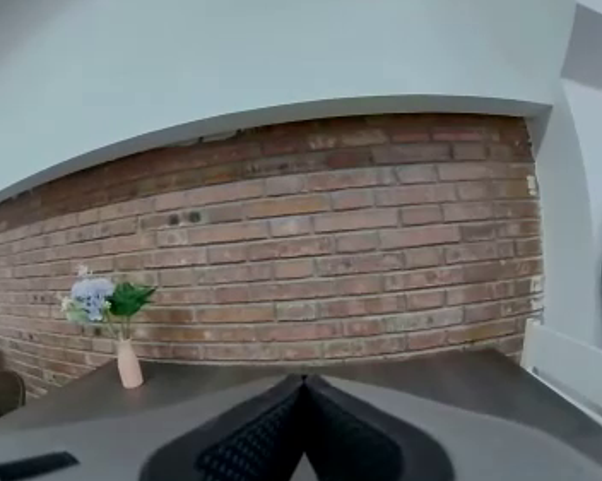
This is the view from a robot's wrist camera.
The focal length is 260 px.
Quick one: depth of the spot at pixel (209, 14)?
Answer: 59.2 centimetres
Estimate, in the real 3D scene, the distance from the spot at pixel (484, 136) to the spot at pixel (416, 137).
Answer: 22.6 centimetres
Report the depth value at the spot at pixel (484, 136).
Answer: 65.3 centimetres
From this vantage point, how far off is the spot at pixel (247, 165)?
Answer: 72.1 centimetres
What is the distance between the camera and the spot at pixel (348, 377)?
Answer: 58.8 centimetres
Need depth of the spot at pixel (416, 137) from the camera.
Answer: 67.4 centimetres
